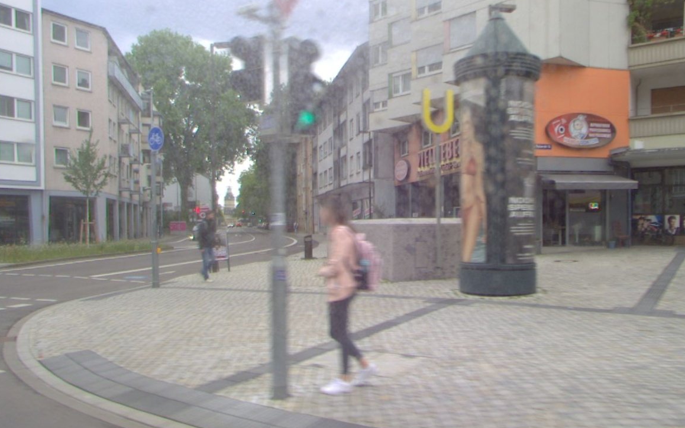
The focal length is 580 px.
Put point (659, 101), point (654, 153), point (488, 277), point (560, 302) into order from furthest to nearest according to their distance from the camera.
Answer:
point (659, 101)
point (654, 153)
point (488, 277)
point (560, 302)

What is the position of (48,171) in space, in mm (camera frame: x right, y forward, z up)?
(-20171, 41918, 2829)

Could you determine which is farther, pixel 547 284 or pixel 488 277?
pixel 547 284

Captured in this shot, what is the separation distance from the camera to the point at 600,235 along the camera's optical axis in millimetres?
22199

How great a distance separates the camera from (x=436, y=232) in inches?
548

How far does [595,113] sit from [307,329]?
58.3 ft

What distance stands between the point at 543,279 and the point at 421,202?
1041 inches

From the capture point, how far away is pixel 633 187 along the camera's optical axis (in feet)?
67.4

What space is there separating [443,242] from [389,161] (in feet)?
84.2

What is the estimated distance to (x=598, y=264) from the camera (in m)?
16.3

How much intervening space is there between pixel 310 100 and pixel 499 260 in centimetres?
664

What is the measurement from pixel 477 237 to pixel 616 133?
14129 millimetres

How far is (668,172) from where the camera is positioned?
2471 cm

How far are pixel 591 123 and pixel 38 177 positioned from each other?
35.5 metres

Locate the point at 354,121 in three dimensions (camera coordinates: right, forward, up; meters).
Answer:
(1.02, 45.82, 6.97)

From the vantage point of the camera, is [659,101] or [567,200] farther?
[659,101]

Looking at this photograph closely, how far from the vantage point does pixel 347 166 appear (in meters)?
51.4

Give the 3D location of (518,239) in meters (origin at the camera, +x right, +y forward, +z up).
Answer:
(3.33, 10.70, -0.46)

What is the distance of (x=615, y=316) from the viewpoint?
8.69 metres

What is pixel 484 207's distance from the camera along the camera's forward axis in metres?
10.8

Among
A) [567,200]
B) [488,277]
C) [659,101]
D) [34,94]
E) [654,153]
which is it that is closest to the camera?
[488,277]

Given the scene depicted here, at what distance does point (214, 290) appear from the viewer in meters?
13.8

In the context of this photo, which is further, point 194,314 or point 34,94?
point 34,94
